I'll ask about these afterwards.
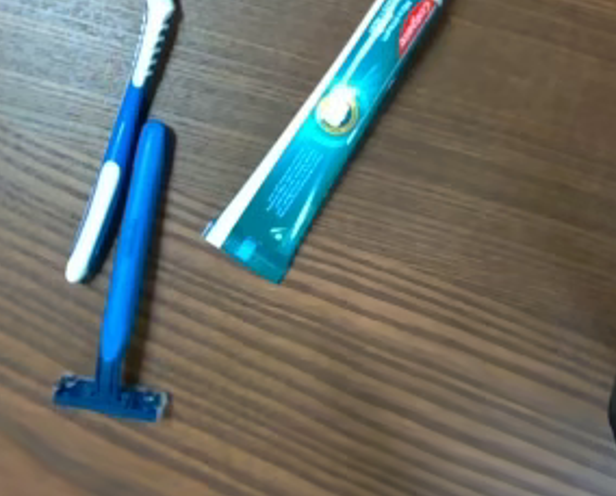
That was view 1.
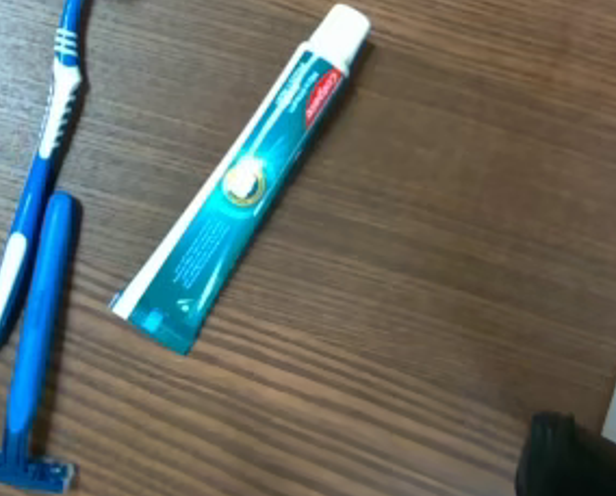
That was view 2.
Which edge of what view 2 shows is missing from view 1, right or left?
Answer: Right.
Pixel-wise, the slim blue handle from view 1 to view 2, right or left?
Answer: Left.
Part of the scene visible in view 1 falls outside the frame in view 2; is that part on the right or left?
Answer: Left.
